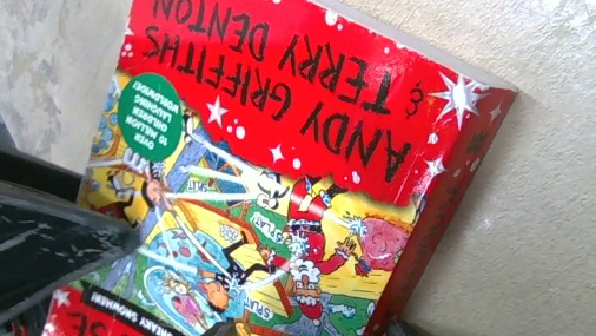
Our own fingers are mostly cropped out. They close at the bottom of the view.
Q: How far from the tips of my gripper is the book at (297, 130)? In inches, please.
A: 2.2
